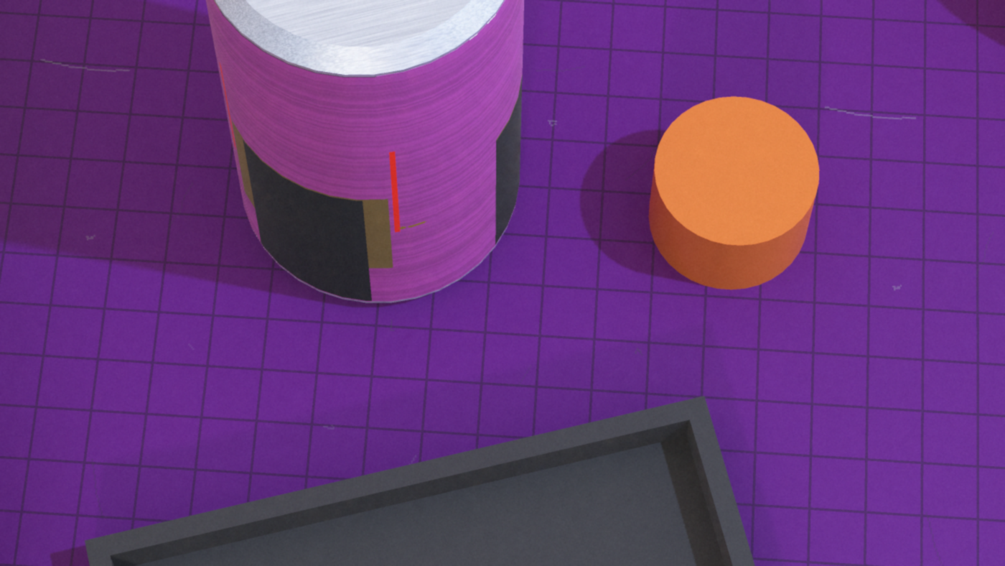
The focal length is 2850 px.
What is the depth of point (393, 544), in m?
0.640
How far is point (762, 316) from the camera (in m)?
0.666
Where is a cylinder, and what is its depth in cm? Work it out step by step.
Position in the image: (732, 192)
Edge pixels: (708, 286), (754, 99)
Apparent span = √((754 - 708)² + (286 - 99)²) = 193 px
Physical span ≈ 4.5 cm
Distance = focal length · physical span / apparent span = 2850 · 4.5 / 193 = 66.5 cm
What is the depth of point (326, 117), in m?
0.576
